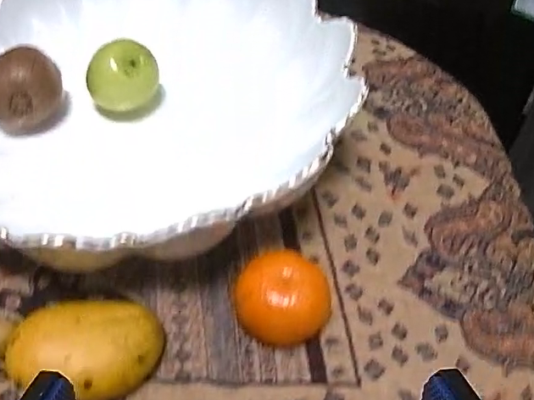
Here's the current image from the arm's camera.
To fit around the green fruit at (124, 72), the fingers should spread 4.7 cm.
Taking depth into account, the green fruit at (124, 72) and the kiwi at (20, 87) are 6.9 cm apart.
